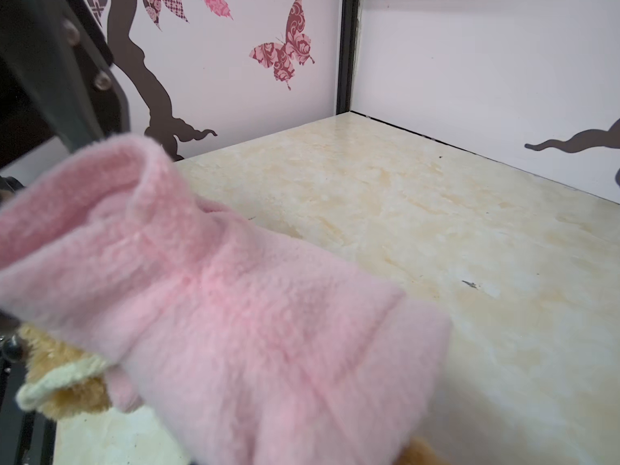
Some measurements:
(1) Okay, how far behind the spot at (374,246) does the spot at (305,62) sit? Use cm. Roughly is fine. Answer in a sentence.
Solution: Compared with the spot at (374,246), the spot at (305,62) is farther from the lens by 34 centimetres.
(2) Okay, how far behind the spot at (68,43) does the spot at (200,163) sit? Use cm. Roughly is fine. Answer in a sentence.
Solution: Compared with the spot at (68,43), the spot at (200,163) is farther from the lens by 49 centimetres.
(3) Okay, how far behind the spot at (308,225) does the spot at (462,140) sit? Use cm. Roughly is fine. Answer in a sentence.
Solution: Compared with the spot at (308,225), the spot at (462,140) is farther from the lens by 22 centimetres.
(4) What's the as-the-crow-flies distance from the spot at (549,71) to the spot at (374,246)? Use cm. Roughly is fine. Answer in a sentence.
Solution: A straight line from the spot at (549,71) to the spot at (374,246) would be 41 centimetres long.
